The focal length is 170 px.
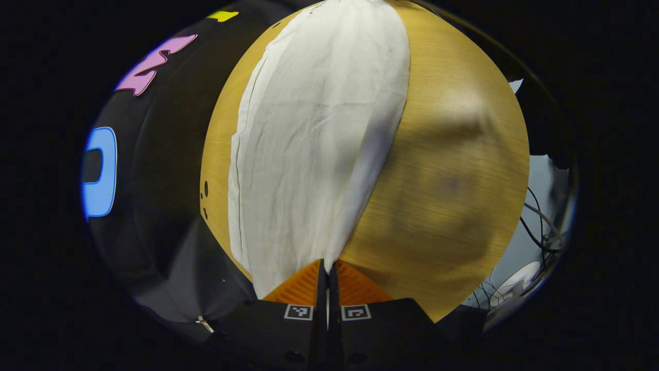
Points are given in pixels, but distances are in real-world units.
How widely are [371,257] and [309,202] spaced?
8.1cm

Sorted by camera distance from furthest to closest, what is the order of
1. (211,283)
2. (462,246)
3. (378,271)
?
(211,283) → (378,271) → (462,246)

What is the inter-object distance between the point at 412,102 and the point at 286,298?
0.17m

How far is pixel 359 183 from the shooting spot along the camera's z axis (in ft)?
0.40

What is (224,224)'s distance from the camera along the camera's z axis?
0.33 meters

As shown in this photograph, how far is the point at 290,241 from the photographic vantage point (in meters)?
0.17

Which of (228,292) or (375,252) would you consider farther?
(228,292)

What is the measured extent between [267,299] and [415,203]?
0.394 ft

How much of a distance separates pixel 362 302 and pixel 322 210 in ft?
0.31

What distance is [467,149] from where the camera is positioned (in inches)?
3.02

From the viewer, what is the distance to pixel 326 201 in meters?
0.15

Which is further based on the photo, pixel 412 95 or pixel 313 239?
pixel 313 239

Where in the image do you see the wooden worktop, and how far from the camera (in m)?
(453, 170), 0.085 m

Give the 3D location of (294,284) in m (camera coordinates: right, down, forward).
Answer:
(-0.024, 0.076, 0.095)

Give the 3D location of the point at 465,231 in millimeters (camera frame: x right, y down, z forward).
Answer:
(93, 34, 79)

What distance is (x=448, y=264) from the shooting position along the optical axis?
85mm

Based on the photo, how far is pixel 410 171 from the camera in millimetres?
103

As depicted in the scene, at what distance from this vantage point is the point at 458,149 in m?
0.08
